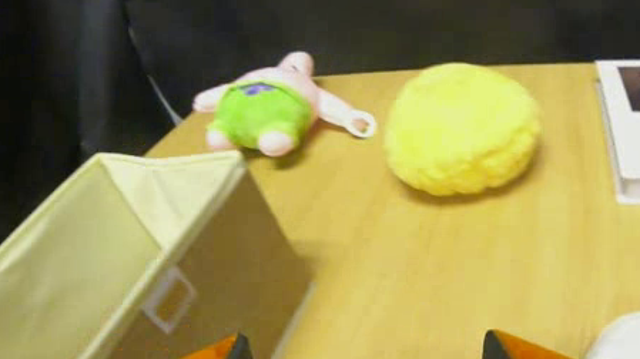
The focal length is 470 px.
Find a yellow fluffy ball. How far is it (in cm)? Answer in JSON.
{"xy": [461, 131], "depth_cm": 40.3}
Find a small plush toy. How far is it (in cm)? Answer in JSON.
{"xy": [271, 103], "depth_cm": 57.6}
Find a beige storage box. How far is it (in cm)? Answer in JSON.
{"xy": [138, 307], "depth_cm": 21.7}
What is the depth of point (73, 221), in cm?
36.1
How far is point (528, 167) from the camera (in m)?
0.471
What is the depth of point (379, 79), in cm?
75.6
